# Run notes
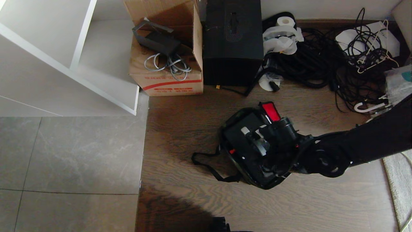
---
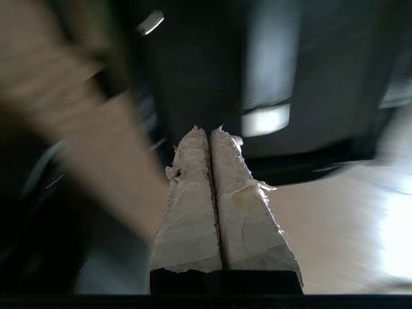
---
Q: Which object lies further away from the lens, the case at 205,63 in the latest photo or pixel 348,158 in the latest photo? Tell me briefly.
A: Pixel 348,158 in the latest photo is the more distant one.
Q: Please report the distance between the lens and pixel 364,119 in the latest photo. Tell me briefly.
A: I'd say 0.221 metres.
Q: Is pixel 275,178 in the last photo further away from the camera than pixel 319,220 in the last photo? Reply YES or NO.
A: NO
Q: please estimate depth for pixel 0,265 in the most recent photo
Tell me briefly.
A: Maybe 0.242 metres.
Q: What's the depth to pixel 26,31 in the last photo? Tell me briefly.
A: Somewhere near 0.328 metres.
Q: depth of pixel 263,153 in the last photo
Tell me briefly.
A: 0.245 metres, roughly.
